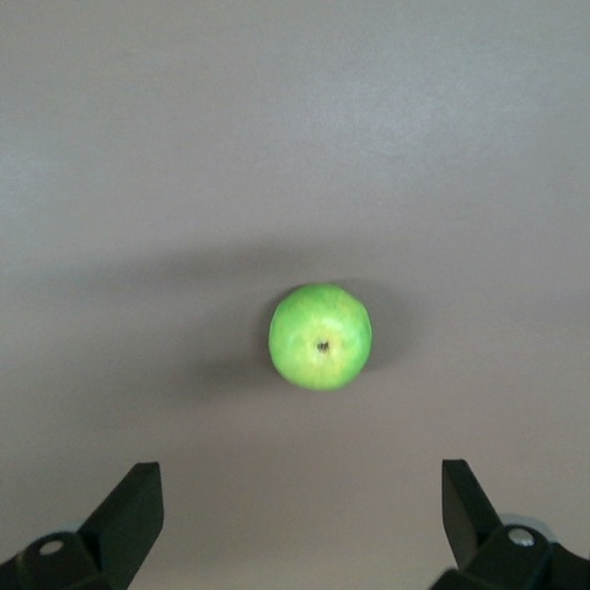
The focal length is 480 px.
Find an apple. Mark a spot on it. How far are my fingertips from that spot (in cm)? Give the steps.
Where the fingertips would meet: pixel (302, 470), depth ~ 16.4 cm
Apple: pixel (321, 326), depth ~ 34.0 cm
Forward = object depth - fingertip depth = 34.0 - 16.4 = 17.6 cm
Right of the fingertips ~ 0.2 cm
Down from the fingertips ~ -3.9 cm
Distance = sqrt(forward**2 + right**2 + down**2) = sqrt(17.6**2 + 0.2**2 + (-3.9)**2) = 18.0 cm
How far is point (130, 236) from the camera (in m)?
0.372
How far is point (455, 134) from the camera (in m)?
0.351
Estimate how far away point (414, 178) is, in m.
0.360
